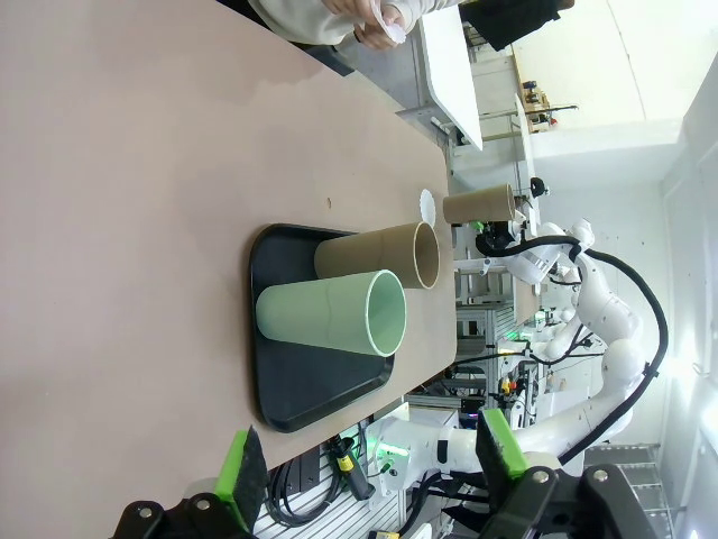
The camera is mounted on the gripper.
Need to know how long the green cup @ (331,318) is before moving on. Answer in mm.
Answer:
172 millimetres
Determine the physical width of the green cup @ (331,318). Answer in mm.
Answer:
71 millimetres
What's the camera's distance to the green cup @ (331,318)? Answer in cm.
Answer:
39.6 centimetres
